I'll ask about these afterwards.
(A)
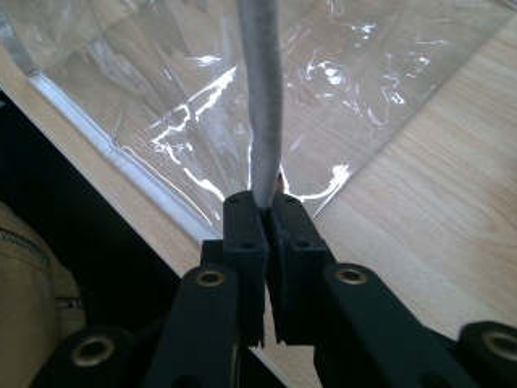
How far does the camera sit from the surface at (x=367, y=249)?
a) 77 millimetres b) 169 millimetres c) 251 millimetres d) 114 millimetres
b
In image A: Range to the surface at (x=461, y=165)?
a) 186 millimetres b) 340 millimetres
a
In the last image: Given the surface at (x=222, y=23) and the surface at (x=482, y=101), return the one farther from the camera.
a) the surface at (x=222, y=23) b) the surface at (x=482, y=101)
a
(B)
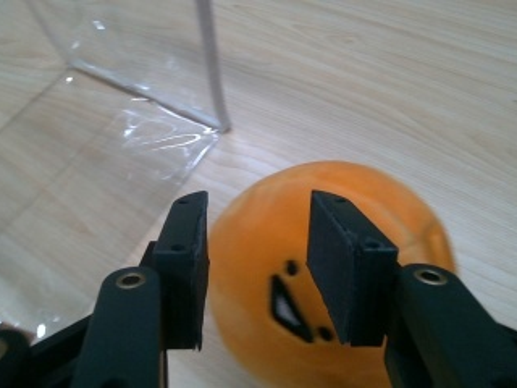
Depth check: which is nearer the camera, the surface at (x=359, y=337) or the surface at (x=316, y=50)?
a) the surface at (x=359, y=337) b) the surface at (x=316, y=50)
a
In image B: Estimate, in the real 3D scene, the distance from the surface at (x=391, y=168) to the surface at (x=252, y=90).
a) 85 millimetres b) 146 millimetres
b
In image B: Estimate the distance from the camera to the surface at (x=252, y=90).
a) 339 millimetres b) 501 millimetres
a
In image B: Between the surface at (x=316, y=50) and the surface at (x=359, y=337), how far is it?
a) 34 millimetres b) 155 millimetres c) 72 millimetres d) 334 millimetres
d
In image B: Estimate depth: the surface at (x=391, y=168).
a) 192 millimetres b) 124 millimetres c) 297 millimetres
c
